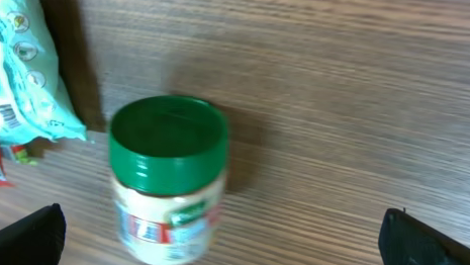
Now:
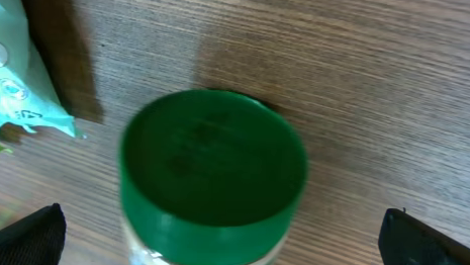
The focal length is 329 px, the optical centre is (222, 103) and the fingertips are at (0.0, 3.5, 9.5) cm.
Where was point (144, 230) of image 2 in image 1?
[122, 171]
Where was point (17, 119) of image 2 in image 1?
[46, 128]
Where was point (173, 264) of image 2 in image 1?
[142, 193]
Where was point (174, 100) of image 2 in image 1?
[150, 100]
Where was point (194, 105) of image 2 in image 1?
[162, 102]
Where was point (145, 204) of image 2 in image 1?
[122, 149]
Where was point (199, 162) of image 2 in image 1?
[157, 134]
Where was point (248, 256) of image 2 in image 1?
[193, 184]
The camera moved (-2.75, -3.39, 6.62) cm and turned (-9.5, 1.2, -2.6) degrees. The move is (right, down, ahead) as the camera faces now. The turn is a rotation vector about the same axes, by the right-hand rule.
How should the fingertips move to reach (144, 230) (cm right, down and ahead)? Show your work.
Same point in image 1: (122, 171)
Lens distortion: small
With the camera's turn undone = (122, 171) rotated by (9.5, -1.2, 2.6) degrees = (115, 111)
Shift in y = 111 − 230 = -119 px
Pixels from centre = 111 − 103 = 8 px
Depth = (focal length × move down − pixels from centre × move ahead) / shift = (329 × (-3.39) − 8 × 6.62) / (-119) = (-1115.31 − 52.96) / (-119) = -1168.27 / (-119) = 9.8 cm
Right of the camera = (x − centre x) × depth / focal length = (144 − 222) × 9.8 / 329 = -2.3 cm
Down from the camera = (y − centre y) × depth / focal length = (230 − 103) × 9.8 / 329 = 3.8 cm
Offset = (right, down, depth) − fingertips = (-2.3, 3.8, 9.8) − (0.0, 3.5, 9.5) = (-2.3, 0.3, 0.3) cm
Between the fingers? maybe
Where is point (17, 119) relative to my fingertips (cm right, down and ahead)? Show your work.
Same point in image 1: (46, 128)
Lens distortion: small
With the camera's turn undone = (46, 128) rotated by (9.5, -1.2, 2.6) degrees = (37, 65)
Shift in y = 65 − 119 = -54 px
Pixels from centre = 65 − 103 = -38 px
Depth = (focal length × move down − pixels from centre × move ahead) / shift = (329 × (-3.39) − (-38) × 6.62) / (-54) = (-1115.31 − (-251.56)) / (-54) = -863.75 / (-54) = 16.0 cm
Right of the camera = (x − centre x) × depth / focal length = (17 − 222) × 16.0 / 329 = -10.0 cm
Down from the camera = (y − centre y) × depth / focal length = (119 − 103) × 16.0 / 329 = 0.8 cm
Offset = (right, down, depth) − fingertips = (-10.0, 0.8, 16.0) − (0.0, 3.5, 9.5) = (-10.0, -2.7, 6.5) cm
Between the fingers? no
